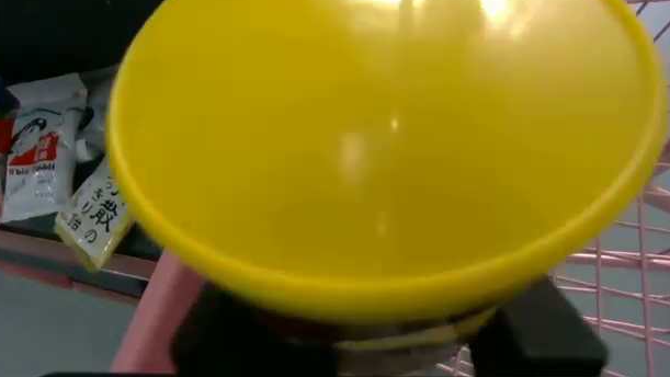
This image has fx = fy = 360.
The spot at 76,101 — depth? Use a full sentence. The z-distance from the camera to the spot at 76,101 is 52.7 cm.
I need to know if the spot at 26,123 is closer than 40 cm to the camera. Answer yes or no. No.
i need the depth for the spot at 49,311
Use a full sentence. The spot at 49,311 is at a depth of 104.1 cm.
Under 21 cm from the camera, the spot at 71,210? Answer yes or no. No.
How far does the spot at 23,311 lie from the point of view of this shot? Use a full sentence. The distance from the camera to the spot at 23,311 is 106.9 cm.
